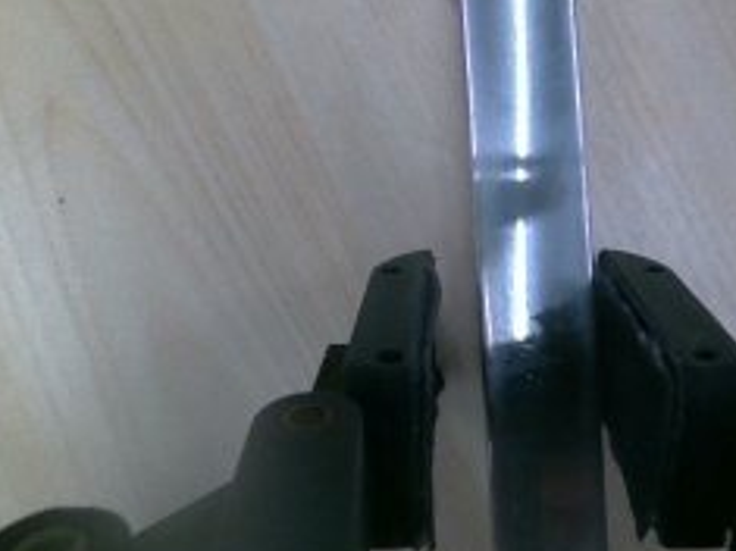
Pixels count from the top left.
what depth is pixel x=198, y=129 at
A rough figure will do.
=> 0.12 metres.
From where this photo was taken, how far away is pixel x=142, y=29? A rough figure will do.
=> The depth is 0.12 metres.
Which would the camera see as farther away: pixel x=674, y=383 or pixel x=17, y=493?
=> My answer is pixel x=17, y=493.
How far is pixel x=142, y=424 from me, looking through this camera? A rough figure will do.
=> Its depth is about 0.12 metres.
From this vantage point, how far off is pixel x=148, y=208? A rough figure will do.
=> The depth is 0.12 metres.
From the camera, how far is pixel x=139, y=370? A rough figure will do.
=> It's roughly 0.12 metres from the lens.
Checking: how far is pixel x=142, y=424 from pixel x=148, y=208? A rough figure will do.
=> I'd say 0.04 metres.
